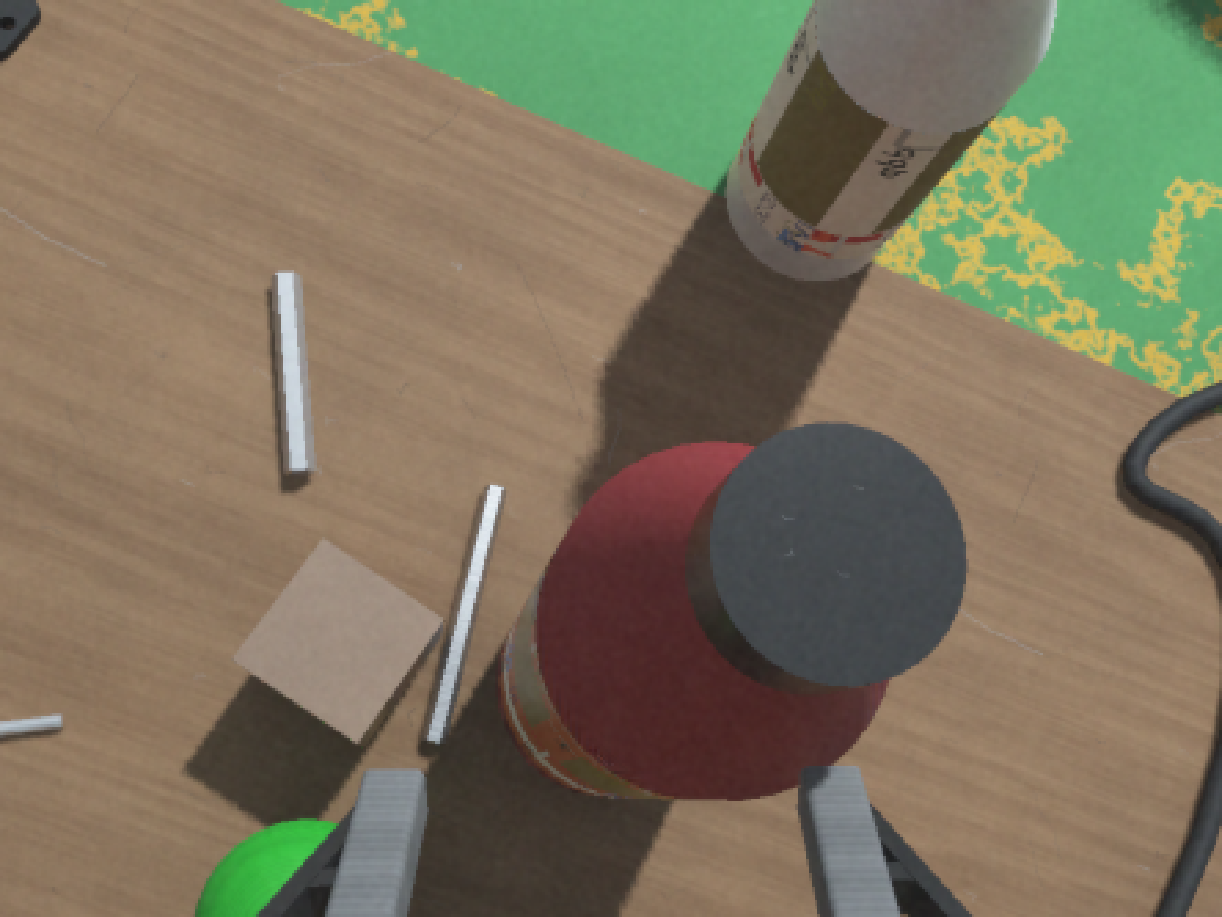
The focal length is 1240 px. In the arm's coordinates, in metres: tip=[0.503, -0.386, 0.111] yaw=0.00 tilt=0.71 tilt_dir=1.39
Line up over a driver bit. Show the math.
Driver bit: at (463, 615)
Going straight down, the gripper lands at: (519, 789)
Error right in the image ≈ -0.014 m
Error up in the image ≈ 0.041 m
Image right, in the arm's axes = (cos(yaw), sin(yaw)) = (cos(0.00), sin(0.00)) = (1.000, 0.000)
Image up, in the arm's axes = (-sin(yaw), cos(yaw)) = (0.000, 1.000)
Move = error right · image right + error up · image up = -0.014 · (1.000, 0.000) + 0.041 · (0.000, 1.000) = (-0.014, 0.041) m
Target = tip + move = (0.503, -0.386) + (-0.014, 0.041) = (0.489, -0.345) m
Length of the move = √((-0.014)² + 0.041²) = 0.043 m
Lined up to begin with (within 0.02 m)? 0.043 ≥ 0.02, so no
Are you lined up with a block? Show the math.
Block: at (342, 643)
Going straight down, the gripper lands at: (519, 789)
Error right in the image ≈ -0.040 m
Error up in the image ≈ 0.031 m
Image right, in the arm's axes = (cos(yaw), sin(yaw)) = (cos(0.00), sin(0.00)) = (1.000, 0.000)
Image up, in the arm's axes = (-sin(yaw), cos(yaw)) = (0.000, 1.000)
Move = error right · image right + error up · image up = -0.040 · (1.000, 0.000) + 0.031 · (0.000, 1.000) = (-0.040, 0.031) m
Target = tip + move = (0.503, -0.386) + (-0.040, 0.031) = (0.463, -0.355) m
Length of the move = √((-0.040)² + 0.031²) = 0.051 m
Lined up (within 0.02 m)? 0.051 ≥ 0.02, so no
